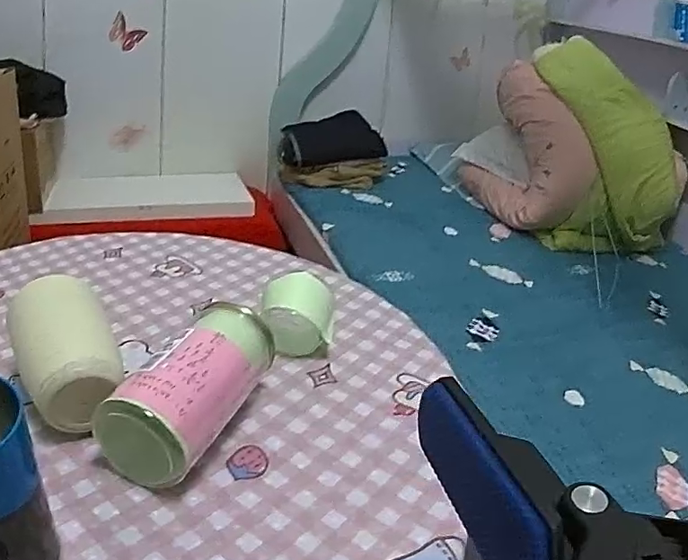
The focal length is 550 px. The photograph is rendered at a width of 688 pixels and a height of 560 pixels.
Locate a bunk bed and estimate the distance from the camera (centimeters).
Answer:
(604,269), 141.3 centimeters

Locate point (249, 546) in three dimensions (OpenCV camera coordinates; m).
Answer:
(-0.047, 0.156, 0.293)

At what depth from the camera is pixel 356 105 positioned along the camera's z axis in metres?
1.941

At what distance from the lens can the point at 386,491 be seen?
0.346 metres

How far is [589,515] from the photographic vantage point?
7.8cm

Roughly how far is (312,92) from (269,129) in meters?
0.201

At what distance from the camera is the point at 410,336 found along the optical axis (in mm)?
519

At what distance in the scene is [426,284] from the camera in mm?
1245

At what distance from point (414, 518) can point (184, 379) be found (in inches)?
6.71

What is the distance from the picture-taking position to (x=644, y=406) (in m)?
0.901

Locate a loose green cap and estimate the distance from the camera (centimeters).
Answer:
[298,314], 44.3 centimeters

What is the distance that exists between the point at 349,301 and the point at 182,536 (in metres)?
0.317

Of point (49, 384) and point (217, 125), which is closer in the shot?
point (49, 384)

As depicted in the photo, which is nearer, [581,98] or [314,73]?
[581,98]

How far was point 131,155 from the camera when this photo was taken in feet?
5.743

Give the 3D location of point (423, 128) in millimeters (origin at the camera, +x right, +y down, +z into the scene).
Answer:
(324, -569, 2078)

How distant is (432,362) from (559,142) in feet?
3.967

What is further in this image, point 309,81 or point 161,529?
point 309,81

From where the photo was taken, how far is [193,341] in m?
0.353

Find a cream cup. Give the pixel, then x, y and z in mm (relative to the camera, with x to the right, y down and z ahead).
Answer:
[65, 351], at (-177, 50, 322)
